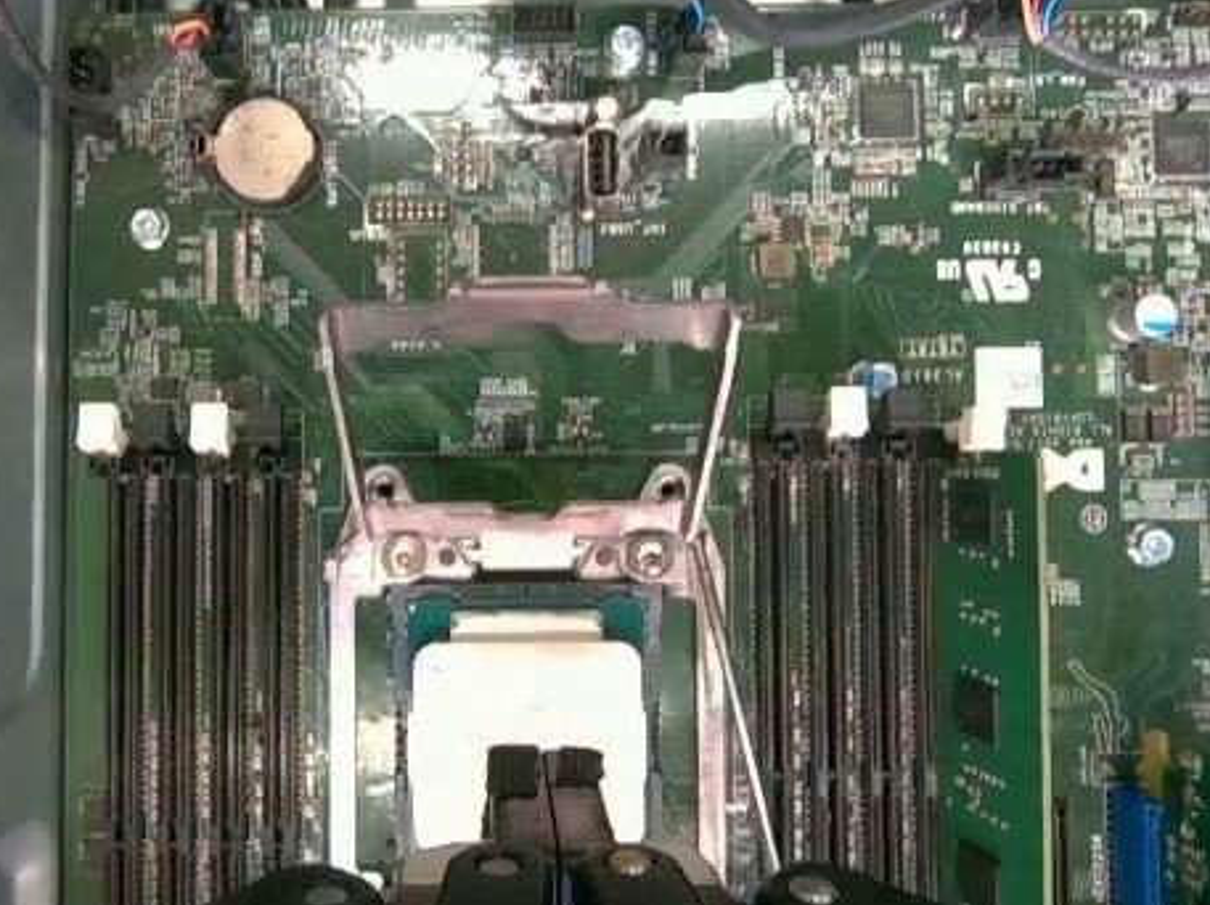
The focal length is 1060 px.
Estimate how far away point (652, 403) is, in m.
0.20
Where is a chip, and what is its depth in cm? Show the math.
Pixel: (1184, 136)
Edges: (1183, 112), (1183, 178)
Apparent size = 178 − 112 = 66 px
Real size ≈ 1.3 cm
Distance from the camera = focal length × real size / apparent size = 1060 × 1.3 / 66 = 20.9 cm
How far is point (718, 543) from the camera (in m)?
0.20
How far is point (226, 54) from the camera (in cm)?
20.0
